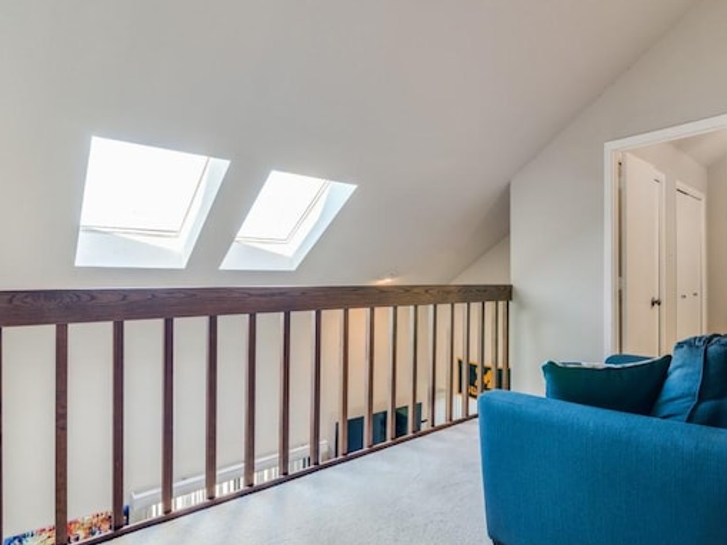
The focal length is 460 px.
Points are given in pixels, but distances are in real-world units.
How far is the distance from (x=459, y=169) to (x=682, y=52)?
150cm

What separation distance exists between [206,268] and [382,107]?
1.65 m

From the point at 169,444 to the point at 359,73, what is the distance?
1983 mm

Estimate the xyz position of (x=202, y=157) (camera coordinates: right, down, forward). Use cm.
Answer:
(-94, -67, 270)

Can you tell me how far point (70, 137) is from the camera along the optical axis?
2.10 metres

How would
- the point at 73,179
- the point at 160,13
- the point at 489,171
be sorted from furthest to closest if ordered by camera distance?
the point at 489,171 > the point at 73,179 > the point at 160,13

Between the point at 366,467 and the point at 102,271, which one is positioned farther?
the point at 102,271

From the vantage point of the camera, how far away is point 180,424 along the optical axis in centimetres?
367

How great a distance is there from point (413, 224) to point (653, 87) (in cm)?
186

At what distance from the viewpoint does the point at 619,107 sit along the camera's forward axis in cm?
323

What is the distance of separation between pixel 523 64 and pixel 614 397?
2127 mm

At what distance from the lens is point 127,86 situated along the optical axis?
6.59 feet

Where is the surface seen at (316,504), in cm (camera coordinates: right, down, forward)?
(-20, 99, 197)

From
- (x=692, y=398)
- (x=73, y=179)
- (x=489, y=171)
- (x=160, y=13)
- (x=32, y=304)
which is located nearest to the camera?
(x=692, y=398)

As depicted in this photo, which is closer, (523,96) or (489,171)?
(523,96)

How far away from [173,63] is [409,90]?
1274 millimetres

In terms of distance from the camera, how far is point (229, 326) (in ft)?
12.3

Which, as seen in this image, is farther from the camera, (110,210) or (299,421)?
(299,421)

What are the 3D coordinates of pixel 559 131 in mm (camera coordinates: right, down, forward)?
(1446, -1041, 3489)

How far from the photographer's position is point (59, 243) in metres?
2.61

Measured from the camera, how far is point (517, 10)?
243cm

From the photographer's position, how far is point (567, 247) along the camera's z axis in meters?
3.46

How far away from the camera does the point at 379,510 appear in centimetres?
192
